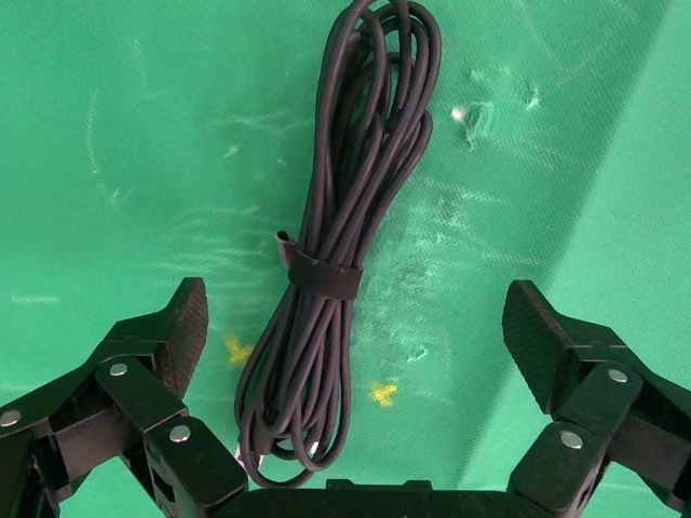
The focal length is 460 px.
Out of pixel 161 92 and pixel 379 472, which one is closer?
pixel 161 92

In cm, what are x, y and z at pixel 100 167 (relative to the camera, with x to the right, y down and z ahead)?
(-8.6, -3.2, 15.9)

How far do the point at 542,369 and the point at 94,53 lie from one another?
0.546 feet

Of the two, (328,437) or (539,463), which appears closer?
(539,463)

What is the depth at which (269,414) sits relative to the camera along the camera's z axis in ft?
0.536

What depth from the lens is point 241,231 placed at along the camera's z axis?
16.8 cm

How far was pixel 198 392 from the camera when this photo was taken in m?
0.196

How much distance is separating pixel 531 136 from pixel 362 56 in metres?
0.065

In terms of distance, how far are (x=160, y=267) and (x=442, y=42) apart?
0.415 ft

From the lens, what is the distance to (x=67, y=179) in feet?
0.526

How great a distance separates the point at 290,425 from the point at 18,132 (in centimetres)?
13.8

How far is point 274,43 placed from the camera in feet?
0.478

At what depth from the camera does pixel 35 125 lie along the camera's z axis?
0.153m

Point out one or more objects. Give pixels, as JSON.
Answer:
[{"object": "data cable", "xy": [341, 270]}]

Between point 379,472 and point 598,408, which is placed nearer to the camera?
point 598,408

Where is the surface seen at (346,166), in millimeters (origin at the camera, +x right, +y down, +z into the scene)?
(0, -29, 144)

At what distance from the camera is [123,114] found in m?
0.152

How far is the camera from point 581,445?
8.5 centimetres
